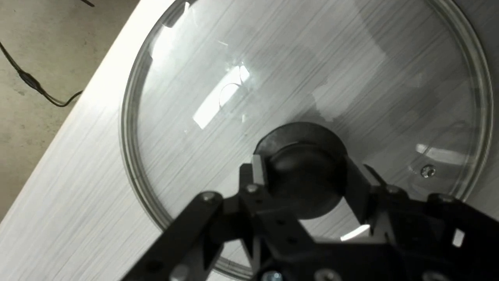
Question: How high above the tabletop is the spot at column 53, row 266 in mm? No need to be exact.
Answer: 0 millimeters

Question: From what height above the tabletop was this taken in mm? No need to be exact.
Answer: 195 millimeters

